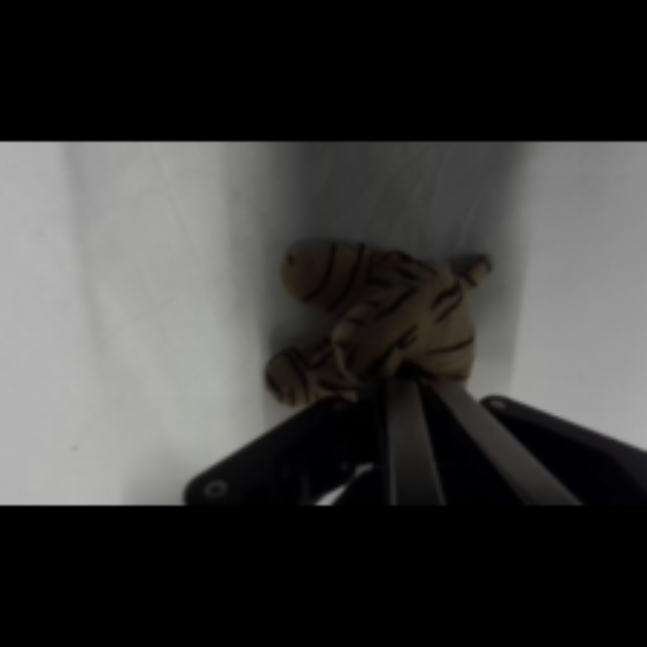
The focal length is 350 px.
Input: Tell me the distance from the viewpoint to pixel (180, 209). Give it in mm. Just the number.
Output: 165
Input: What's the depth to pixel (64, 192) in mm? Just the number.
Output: 163
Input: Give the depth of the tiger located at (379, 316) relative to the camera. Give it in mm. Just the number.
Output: 129
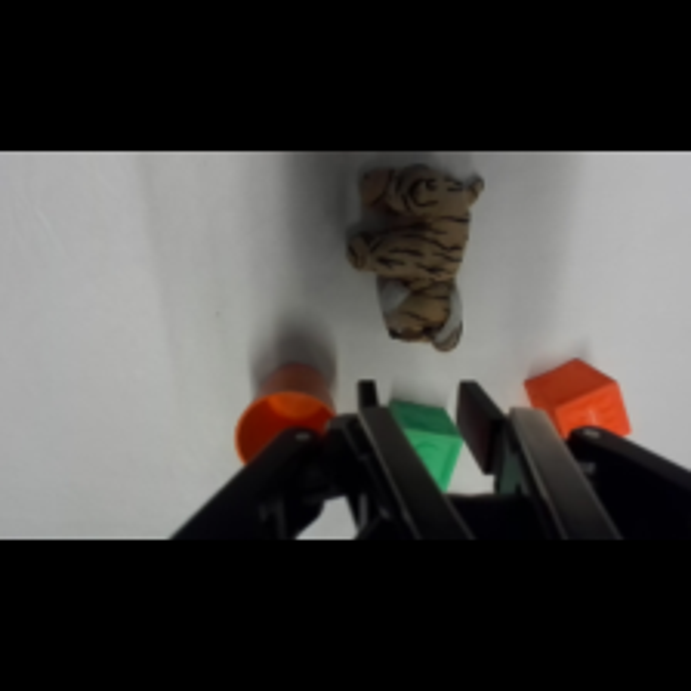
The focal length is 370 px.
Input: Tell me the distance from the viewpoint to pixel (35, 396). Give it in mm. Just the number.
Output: 337
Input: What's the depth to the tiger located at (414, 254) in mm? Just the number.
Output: 267
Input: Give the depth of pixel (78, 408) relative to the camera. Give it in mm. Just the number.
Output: 343
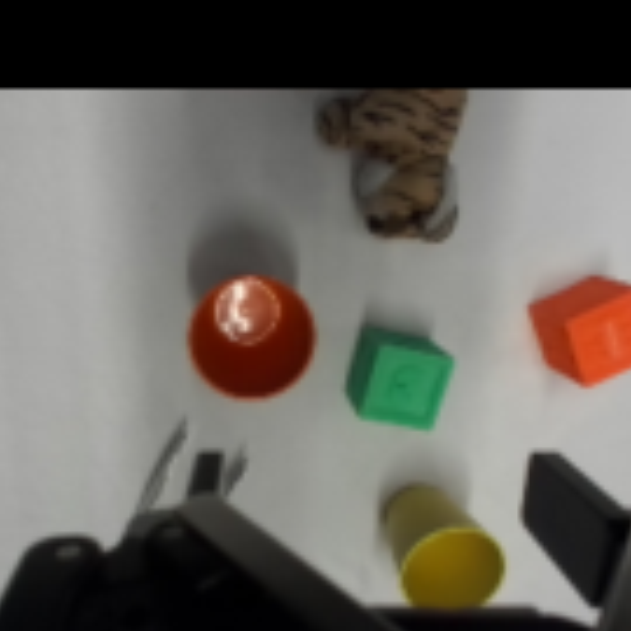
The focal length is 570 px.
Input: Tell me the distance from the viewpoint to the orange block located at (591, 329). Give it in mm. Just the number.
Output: 414
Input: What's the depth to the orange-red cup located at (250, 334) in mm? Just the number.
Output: 419
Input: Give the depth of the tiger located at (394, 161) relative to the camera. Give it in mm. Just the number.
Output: 378
